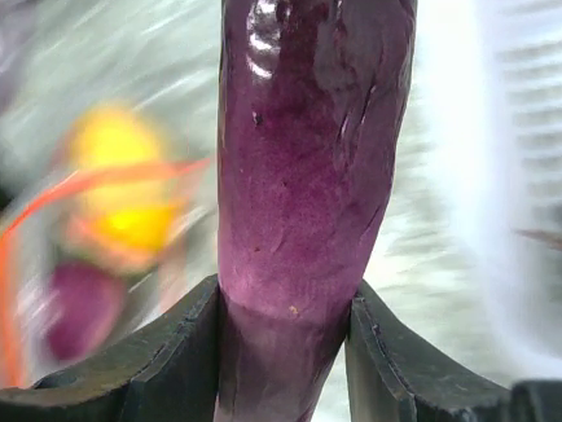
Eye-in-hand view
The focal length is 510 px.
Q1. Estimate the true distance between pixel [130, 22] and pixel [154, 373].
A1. About 463 mm.

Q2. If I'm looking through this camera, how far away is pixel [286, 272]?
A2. About 109 mm.

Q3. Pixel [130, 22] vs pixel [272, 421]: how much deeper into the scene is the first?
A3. About 347 mm.

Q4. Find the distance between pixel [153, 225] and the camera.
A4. About 364 mm.

